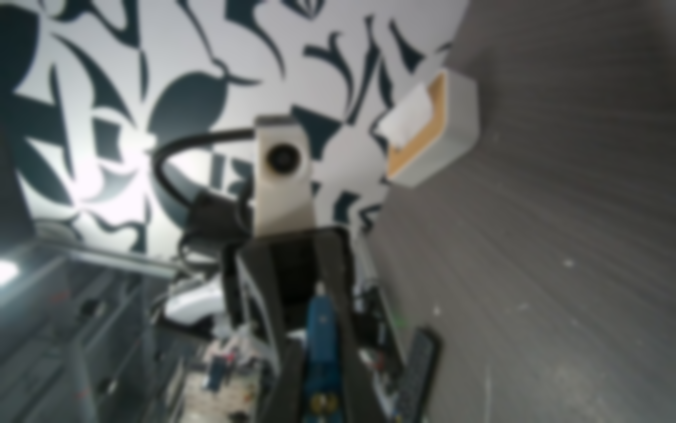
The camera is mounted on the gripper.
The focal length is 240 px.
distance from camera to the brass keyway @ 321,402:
69 mm
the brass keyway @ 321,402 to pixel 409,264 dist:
418 mm
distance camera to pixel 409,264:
451 mm
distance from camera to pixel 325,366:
77 mm
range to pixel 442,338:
334 mm
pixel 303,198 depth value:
183 mm
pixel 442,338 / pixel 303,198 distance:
296 mm
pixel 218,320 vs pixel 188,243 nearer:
pixel 188,243
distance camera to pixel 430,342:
332 mm
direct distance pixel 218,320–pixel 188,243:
275 mm
